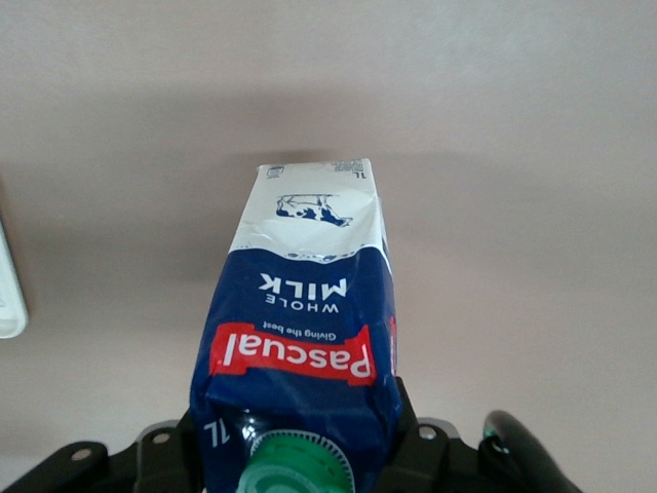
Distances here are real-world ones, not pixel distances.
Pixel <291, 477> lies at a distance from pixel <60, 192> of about 40.8 centimeters.
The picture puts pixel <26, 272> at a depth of 43.7 centimeters.
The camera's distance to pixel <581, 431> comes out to 48.3 centimeters.
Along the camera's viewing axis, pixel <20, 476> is 58.5 centimeters out.
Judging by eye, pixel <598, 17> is 30.7 centimeters from the camera.
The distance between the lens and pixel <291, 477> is 10.4 centimeters.
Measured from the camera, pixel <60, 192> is 39.5 centimeters away.
